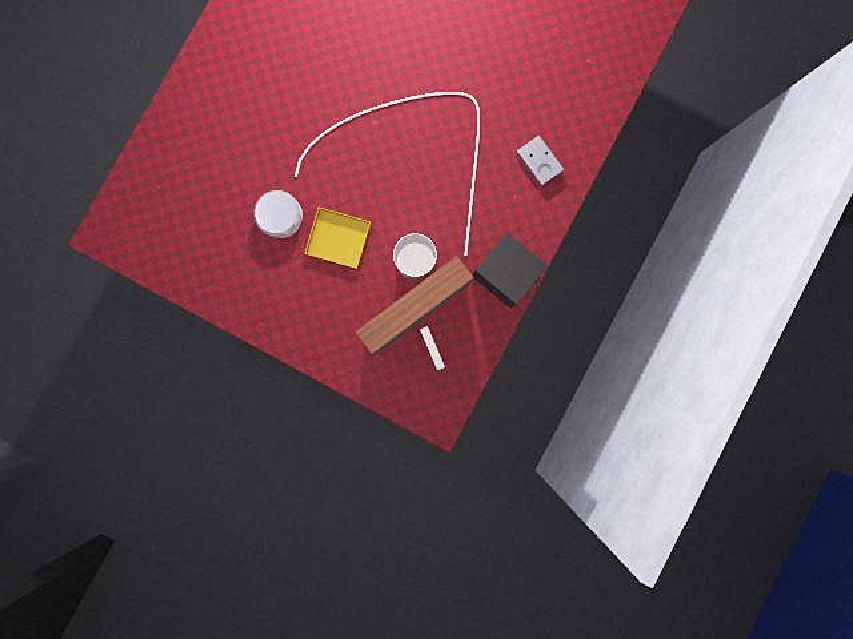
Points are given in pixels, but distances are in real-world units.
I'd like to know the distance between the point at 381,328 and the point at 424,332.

About 6 inches

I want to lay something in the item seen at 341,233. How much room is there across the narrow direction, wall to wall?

About 3 inches

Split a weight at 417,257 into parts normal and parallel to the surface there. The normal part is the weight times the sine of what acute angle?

About 90 degrees

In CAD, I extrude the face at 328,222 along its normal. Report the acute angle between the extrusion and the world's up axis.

About 0 degrees

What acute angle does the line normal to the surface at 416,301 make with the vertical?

About 0 degrees

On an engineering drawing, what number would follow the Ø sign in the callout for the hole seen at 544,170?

About 1 inch

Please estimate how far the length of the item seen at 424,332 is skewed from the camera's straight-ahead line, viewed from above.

About 25 degrees

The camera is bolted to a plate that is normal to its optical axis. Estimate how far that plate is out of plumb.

About 87 degrees

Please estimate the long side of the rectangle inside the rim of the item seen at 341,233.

About 4 inches

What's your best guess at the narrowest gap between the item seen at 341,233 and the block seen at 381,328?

About 4 inches

